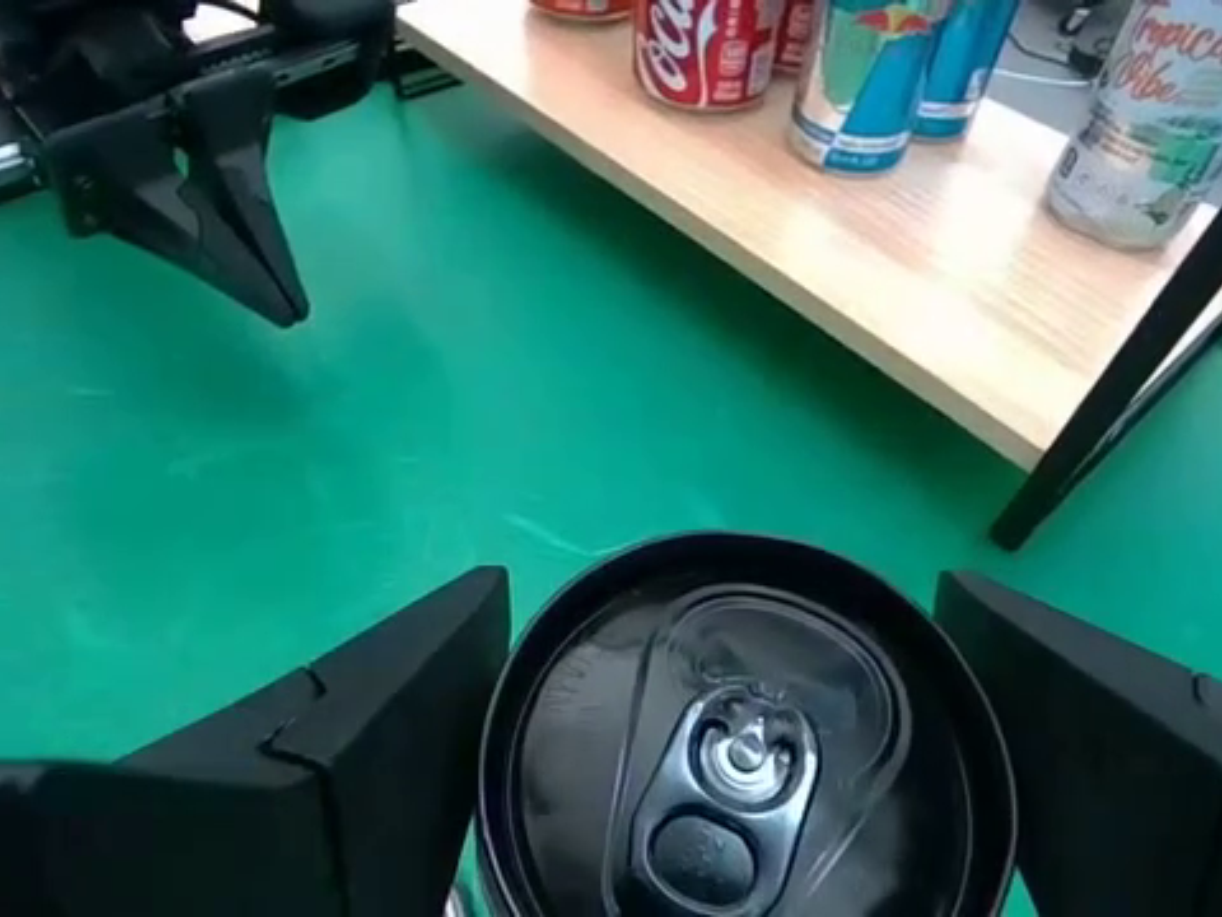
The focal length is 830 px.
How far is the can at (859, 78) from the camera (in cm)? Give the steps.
Real size ≈ 4.8 cm
Opposite edges: (805, 66), (919, 93)
Size in the image = √((919 - 805)² + (93 - 66)²) = 117 px
Depth = focal length · real size / size in the image = 830 · 4.8 / 117 = 34.1 cm
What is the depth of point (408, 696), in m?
0.076
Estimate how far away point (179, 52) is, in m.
0.269
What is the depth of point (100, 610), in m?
0.259
